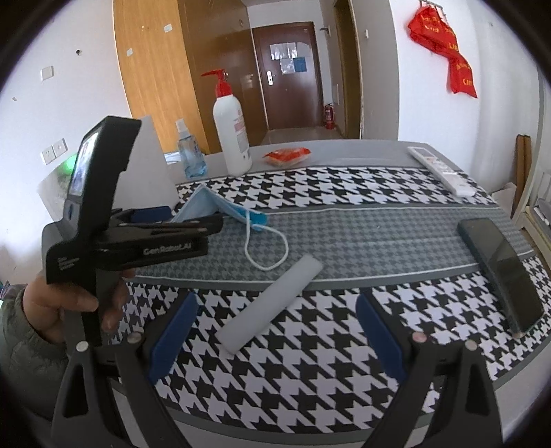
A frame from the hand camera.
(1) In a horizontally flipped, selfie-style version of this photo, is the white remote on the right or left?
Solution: Left.
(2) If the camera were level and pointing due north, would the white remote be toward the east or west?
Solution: East.
